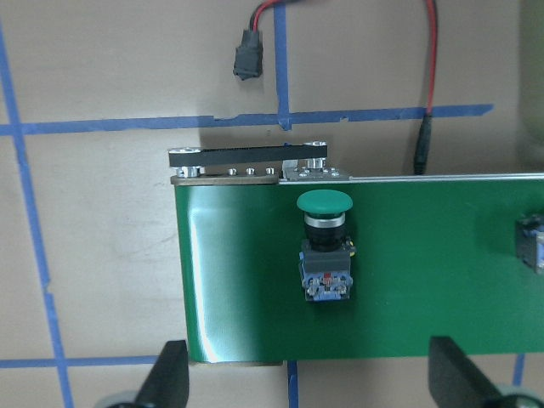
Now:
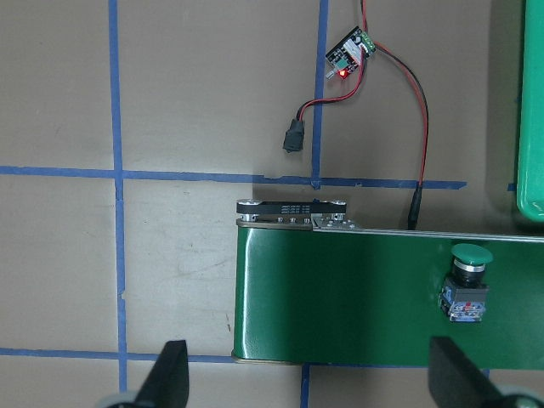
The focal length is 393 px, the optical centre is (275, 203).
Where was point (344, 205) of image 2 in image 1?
[324, 146]
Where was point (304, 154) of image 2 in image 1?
[266, 81]
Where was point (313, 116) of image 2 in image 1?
[273, 23]
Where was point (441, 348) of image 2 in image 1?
on the gripper
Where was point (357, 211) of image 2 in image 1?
[344, 154]
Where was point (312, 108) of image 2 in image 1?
[271, 12]
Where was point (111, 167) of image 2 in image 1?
[5, 121]
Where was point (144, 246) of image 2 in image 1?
[65, 224]
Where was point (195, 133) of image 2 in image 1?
[112, 62]
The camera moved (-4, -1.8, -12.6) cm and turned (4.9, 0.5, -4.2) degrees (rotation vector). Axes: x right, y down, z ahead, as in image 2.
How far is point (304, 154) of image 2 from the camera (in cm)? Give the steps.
In image 1: (266, 81)
Lens distortion: small
Corrected for the turn = (266, 81) rotated by (-4.9, -0.5, 4.2) degrees = (270, 116)
Parallax in y = 116 - 154 = -38 px
Pixels from centre = 116 - 203 = -87 px
Depth = (focal length * move down - pixels from centre * move ahead) / parallax = (393 * (-1.8) - (-87) * (-12.6)) / (-38) = (-707.4 - 1096.2) / (-38) = -1803.6 / (-38) = 47.5 cm
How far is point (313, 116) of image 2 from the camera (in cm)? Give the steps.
In image 1: (273, 23)
Lens distortion: small
Corrected for the turn = (273, 23) rotated by (-4.9, -0.5, 4.2) degrees = (281, 62)
Parallax in y = 62 - 116 = -54 px
Pixels from centre = 62 - 203 = -141 px
Depth = (focal length * move down - pixels from centre * move ahead) / parallax = (393 * (-1.8) - (-141) * (-12.6)) / (-54) = (-707.4 - 1776.6) / (-54) = -2484 / (-54) = 46.0 cm
